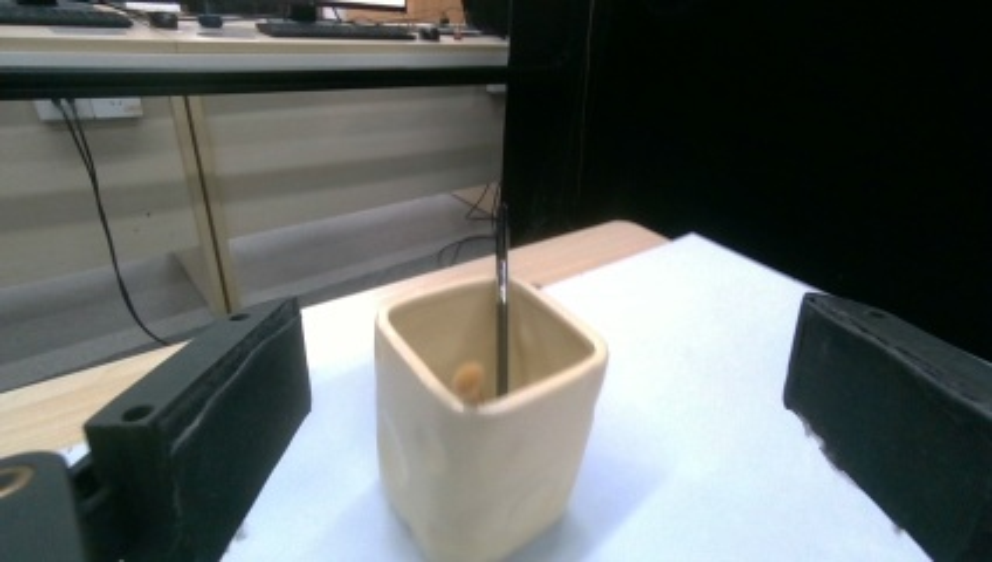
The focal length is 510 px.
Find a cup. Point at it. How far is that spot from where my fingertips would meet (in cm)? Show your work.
Where the fingertips would meet: pixel (543, 310), depth ~ 11.2 cm
Cup: pixel (487, 457), depth ~ 18.6 cm
Ahead = object depth - fingertip depth = 18.6 - 11.2 = 7.4 cm
Right of the fingertips ~ -1.3 cm
Down from the fingertips ~ 5.8 cm
Distance = sqrt(ahead**2 + right**2 + down**2) = sqrt(7.4**2 + (-1.3)**2 + 5.8**2) = 9.5 cm
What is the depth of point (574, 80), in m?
1.350
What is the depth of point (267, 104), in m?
1.276
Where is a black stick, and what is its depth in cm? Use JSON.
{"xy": [501, 291], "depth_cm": 25.3}
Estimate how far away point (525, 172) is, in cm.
144.7
